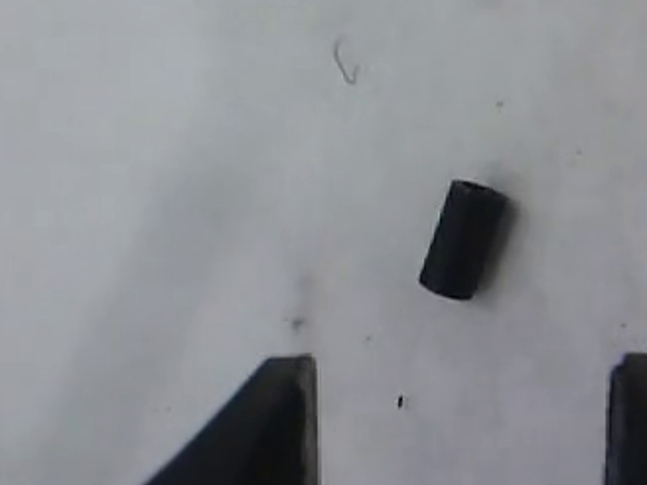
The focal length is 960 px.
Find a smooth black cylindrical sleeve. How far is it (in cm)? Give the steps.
Position in the image: (460, 239)
Opposite edges: (445, 297), (483, 185)
Span in pixels = √((483 − 445)² + (297 − 185)²) = 118 px
Real span ≈ 3.6 cm
Depth = focal length × real span ÷ span in pixels = 960 × 3.6 ÷ 118 = 29.3 cm
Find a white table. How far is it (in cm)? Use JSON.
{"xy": [113, 18], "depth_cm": 41.8}
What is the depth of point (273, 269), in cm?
34.9
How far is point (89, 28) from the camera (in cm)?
42.7
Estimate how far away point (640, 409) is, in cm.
9.9
